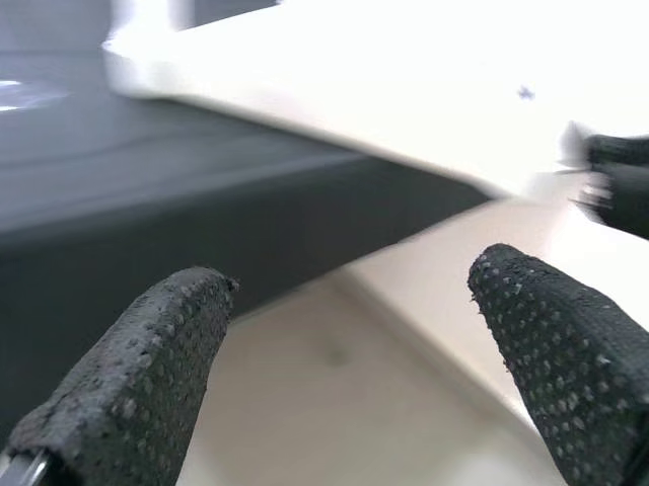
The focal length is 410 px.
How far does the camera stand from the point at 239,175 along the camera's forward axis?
0.278 meters

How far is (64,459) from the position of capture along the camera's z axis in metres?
0.052

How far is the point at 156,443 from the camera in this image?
0.207ft

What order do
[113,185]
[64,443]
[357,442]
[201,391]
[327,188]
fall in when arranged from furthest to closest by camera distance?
1. [357,442]
2. [327,188]
3. [113,185]
4. [201,391]
5. [64,443]

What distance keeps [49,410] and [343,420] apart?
86.6cm

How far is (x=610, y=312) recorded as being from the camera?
69 mm

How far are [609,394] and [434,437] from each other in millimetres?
893

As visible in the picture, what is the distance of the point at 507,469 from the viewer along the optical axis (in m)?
0.818

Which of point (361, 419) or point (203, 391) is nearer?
point (203, 391)

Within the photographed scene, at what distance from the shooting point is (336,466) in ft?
2.597

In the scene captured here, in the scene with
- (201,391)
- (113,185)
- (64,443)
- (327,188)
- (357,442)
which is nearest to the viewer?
(64,443)

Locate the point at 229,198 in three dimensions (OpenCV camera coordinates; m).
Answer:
(-0.062, -0.027, 0.261)

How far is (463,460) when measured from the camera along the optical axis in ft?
2.700

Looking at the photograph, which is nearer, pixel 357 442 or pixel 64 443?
pixel 64 443

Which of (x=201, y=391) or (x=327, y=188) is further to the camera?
(x=327, y=188)

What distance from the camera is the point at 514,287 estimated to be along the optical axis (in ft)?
0.272

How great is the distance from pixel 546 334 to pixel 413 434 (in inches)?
34.36

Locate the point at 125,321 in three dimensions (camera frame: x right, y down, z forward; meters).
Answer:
(-0.036, 0.014, 0.072)

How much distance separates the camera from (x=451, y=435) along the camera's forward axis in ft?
2.799

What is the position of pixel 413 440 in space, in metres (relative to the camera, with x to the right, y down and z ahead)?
(0.176, 0.410, 0.838)

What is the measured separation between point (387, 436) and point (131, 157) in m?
0.769

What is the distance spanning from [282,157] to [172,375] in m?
0.258

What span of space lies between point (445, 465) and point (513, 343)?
868 millimetres
